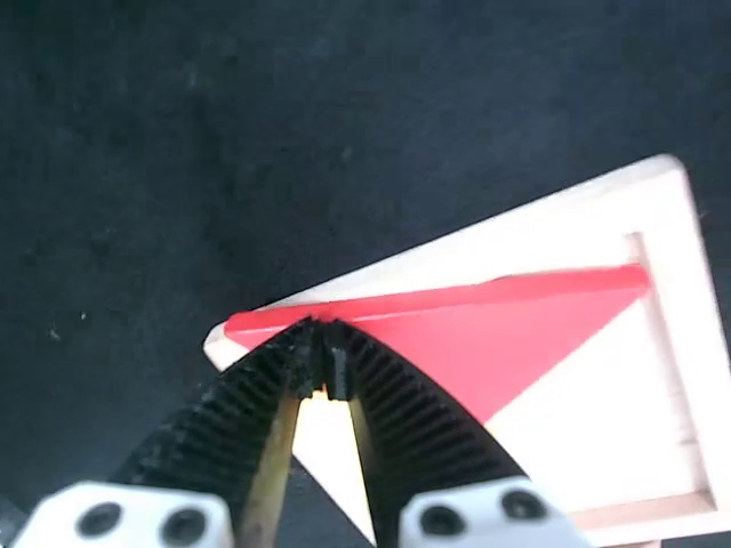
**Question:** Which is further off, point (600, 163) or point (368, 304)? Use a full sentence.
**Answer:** Between point (600, 163) and point (368, 304), the one lying at greater depth is point (368, 304).

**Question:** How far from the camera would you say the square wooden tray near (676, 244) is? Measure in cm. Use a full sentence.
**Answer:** The distance between the lens and the square wooden tray near (676, 244) is 11.0 cm.

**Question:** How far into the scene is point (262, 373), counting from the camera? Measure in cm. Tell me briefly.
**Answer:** Point (262, 373) has a depth from the camera of 10.8 cm.

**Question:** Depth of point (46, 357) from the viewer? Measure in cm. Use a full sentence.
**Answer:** The estimated depth of point (46, 357) from the camera is 15.8 cm.

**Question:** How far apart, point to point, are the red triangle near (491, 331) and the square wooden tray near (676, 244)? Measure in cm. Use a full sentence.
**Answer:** The segment joining the red triangle near (491, 331) and the square wooden tray near (676, 244) has a length of 4.3 cm.

